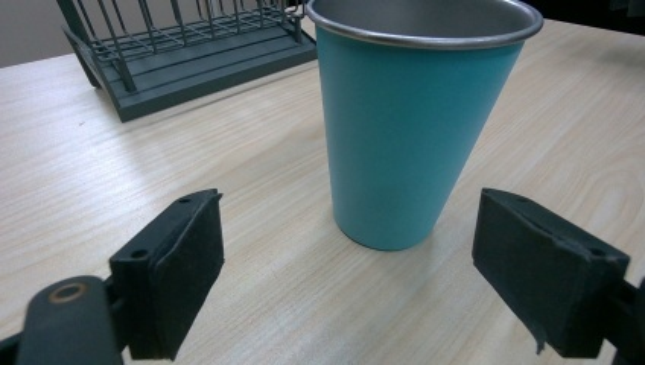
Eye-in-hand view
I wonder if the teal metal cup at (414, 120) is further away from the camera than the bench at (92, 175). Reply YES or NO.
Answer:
NO
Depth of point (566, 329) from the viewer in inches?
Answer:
2.7 in
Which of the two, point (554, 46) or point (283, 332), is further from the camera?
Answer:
point (554, 46)
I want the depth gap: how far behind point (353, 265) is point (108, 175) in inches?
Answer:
2.2 in
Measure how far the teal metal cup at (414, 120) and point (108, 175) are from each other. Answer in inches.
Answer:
8.3 in
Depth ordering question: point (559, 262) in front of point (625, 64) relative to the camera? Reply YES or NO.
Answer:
YES
